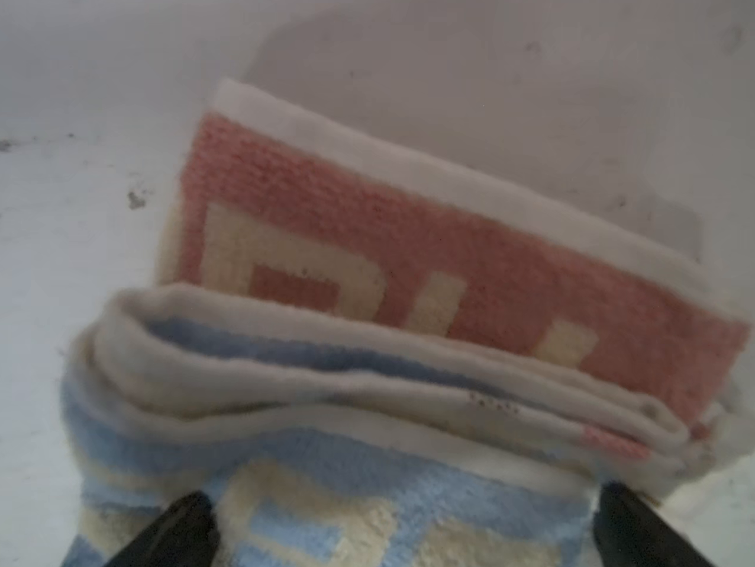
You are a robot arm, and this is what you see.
How far apart are the fingertips and the towel at [395, 528]?
=> approximately 12 millimetres
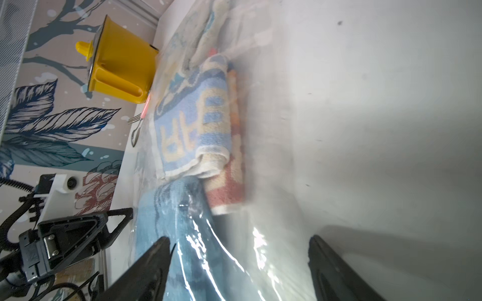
How far apart are the fingertips and the blue towel at [173, 213]?
=> approximately 77 millimetres
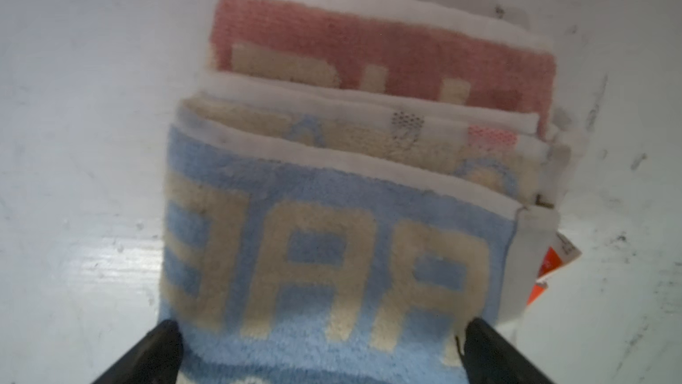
How far apart are the fingertips and the towel at [294, 30]?
=> approximately 90 millimetres
